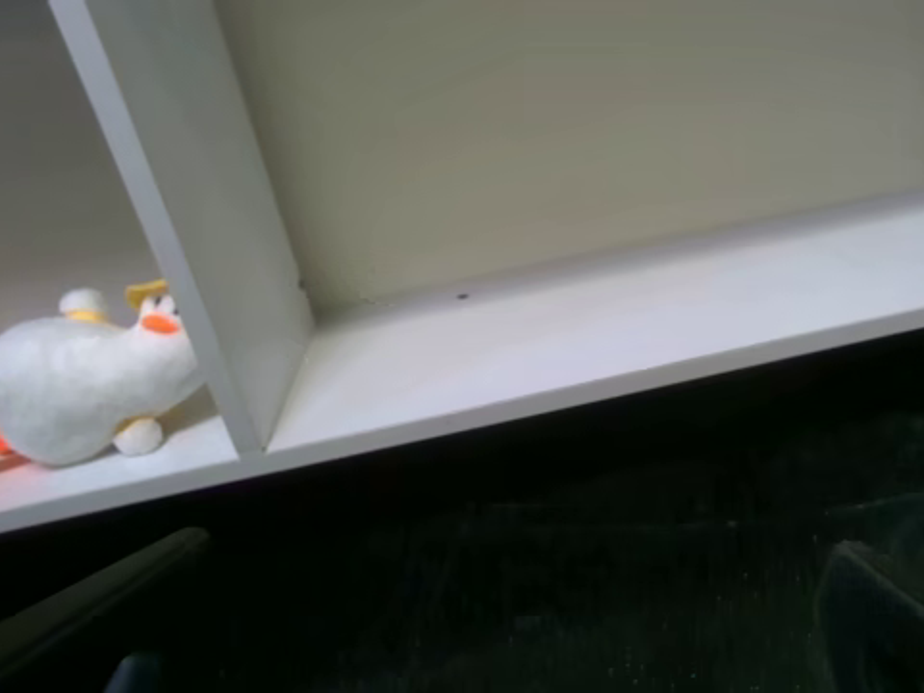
Is the white duck plush seen at (81, 378) on the left or right of the gripper as seen in the photo? Format: JSON Answer: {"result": "left"}
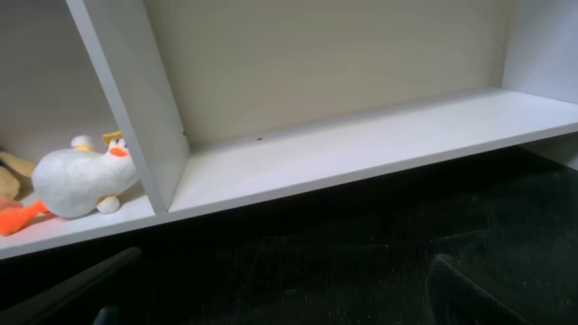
Is the white duck plush seen at (81, 177) on the left or right of the gripper as seen in the photo? Format: JSON Answer: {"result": "left"}
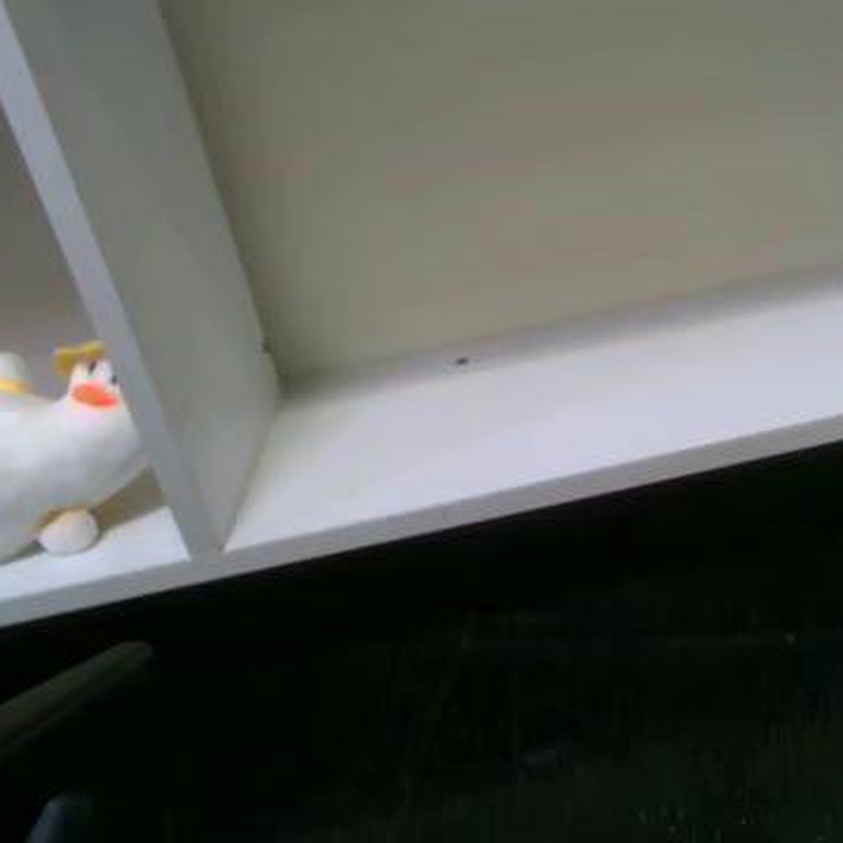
Is the white divider seen at (80, 62) on the left or right of the gripper as seen in the photo? Format: JSON Answer: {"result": "left"}
